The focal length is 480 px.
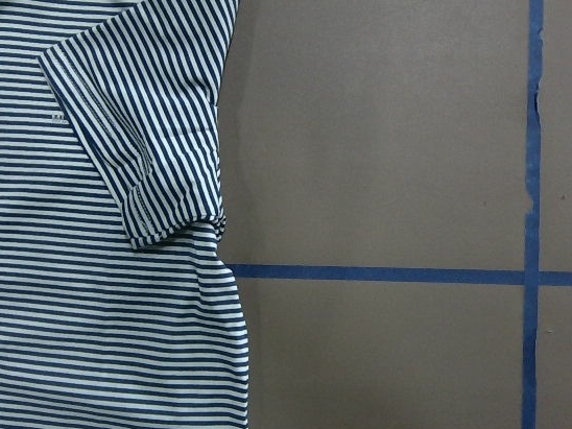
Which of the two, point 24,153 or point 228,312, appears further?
point 24,153

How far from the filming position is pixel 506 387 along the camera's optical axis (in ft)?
1.084

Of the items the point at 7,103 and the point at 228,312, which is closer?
the point at 228,312

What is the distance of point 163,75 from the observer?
35.3 cm

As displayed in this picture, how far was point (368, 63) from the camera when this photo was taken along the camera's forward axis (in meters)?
0.350

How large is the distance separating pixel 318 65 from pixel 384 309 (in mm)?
183

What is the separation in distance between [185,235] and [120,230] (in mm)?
47

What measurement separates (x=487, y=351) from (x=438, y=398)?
48 mm

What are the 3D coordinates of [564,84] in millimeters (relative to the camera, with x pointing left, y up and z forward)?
(-199, 93, 338)

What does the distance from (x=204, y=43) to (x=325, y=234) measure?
16.2cm

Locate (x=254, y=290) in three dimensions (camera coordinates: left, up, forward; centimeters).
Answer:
(2.3, -5.5, 34.8)

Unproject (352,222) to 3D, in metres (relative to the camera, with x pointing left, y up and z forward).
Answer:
(-0.048, -0.006, 0.345)

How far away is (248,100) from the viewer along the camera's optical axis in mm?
356

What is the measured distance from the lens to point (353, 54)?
0.352 metres

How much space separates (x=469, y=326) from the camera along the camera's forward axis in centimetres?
33.5

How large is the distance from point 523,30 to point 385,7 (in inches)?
3.94

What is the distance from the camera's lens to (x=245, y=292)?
349 mm

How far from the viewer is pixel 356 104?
350mm

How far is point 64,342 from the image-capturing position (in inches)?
13.78

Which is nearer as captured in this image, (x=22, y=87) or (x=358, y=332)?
(x=358, y=332)

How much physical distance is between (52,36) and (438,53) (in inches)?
11.19
